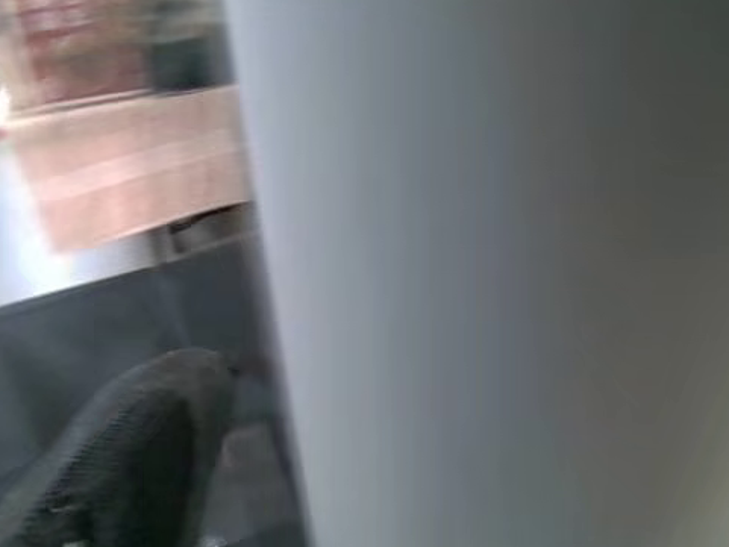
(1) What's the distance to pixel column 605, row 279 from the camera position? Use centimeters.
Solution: About 5 cm.
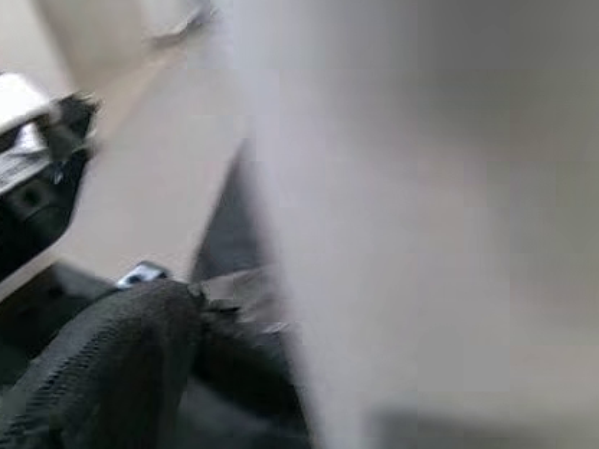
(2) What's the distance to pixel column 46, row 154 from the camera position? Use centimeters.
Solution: About 15 cm.
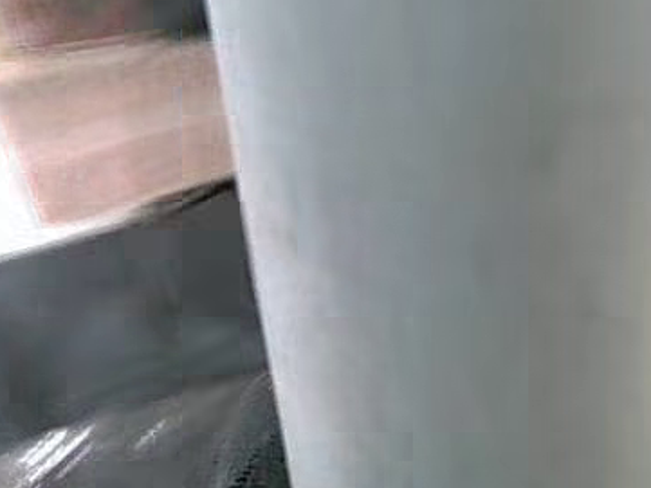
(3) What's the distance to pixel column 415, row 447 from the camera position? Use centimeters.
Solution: About 5 cm.
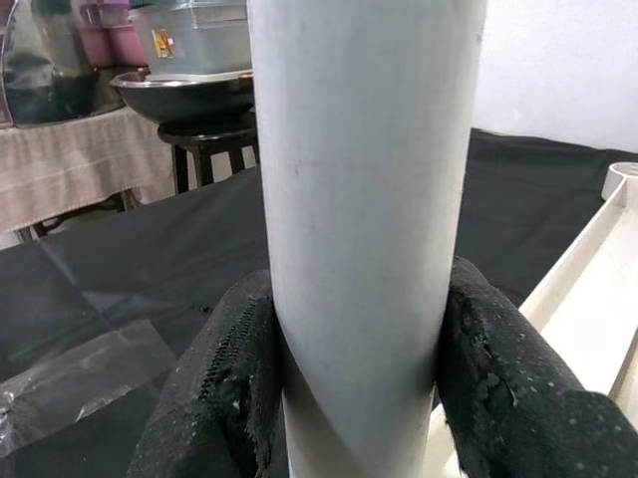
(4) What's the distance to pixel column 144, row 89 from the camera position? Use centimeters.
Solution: About 76 cm.
